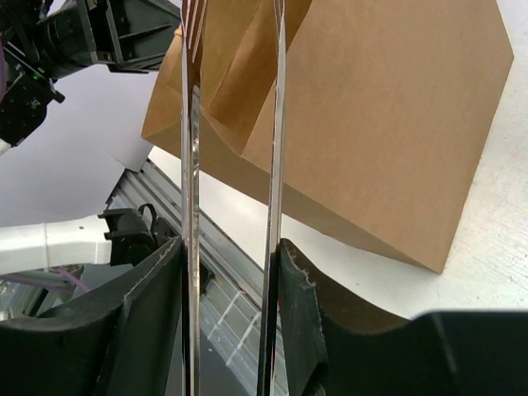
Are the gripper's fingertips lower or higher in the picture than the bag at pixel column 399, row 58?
The gripper's fingertips are lower in the picture.
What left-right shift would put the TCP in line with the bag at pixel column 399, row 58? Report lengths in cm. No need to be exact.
11 centimetres to the right, more or less.
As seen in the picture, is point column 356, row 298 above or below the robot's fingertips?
Point column 356, row 298 appears below the robot's fingertips in the picture.
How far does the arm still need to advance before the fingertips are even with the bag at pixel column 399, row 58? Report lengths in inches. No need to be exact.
Roughly 6 inches ahead of the tips.
